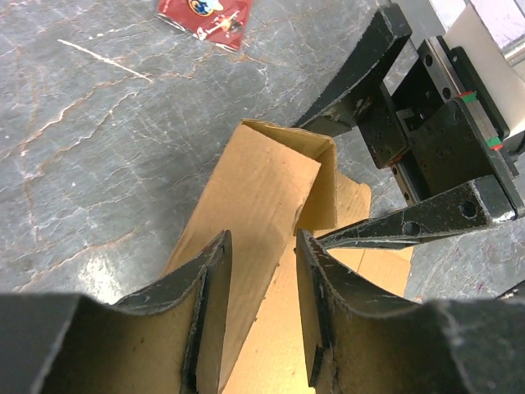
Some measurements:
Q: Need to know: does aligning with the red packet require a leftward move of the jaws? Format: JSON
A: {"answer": true}
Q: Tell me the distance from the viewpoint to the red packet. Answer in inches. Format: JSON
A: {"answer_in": 10.6}
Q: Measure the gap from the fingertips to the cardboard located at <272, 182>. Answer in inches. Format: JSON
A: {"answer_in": 1.3}
